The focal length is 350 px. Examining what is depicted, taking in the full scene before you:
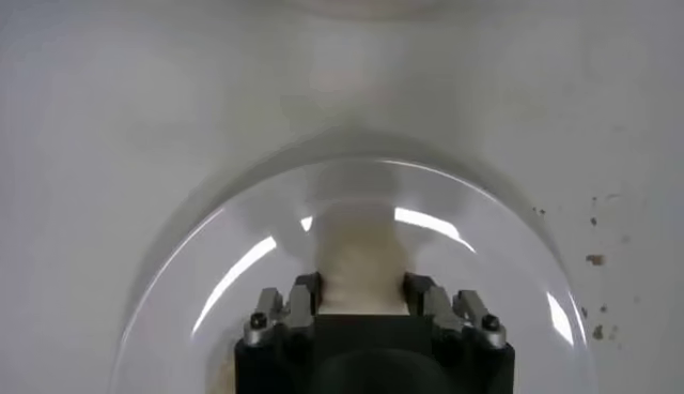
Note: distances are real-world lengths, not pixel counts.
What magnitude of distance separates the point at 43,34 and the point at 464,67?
282 mm

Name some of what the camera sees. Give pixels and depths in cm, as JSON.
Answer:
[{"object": "bun", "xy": [363, 268], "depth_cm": 25.4}]

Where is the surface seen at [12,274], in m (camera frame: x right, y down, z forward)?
(-0.211, 0.048, 0.220)

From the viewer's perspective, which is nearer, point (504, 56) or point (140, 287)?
point (140, 287)

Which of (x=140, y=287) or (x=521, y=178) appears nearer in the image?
(x=140, y=287)

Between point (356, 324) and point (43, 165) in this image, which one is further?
point (43, 165)

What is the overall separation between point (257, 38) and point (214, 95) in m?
0.05

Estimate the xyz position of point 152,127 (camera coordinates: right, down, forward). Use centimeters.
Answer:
(-12.8, -4.6, 23.0)

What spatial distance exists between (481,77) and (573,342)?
199mm

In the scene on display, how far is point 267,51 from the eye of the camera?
0.781 feet

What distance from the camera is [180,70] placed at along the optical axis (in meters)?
0.23

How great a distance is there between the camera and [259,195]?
223 mm

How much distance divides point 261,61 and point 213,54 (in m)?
0.03

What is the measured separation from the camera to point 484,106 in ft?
0.84

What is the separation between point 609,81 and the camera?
0.879 ft

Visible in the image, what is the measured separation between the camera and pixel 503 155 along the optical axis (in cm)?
25.8

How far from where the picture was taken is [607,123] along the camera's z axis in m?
0.27

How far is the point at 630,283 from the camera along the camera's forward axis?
0.885ft
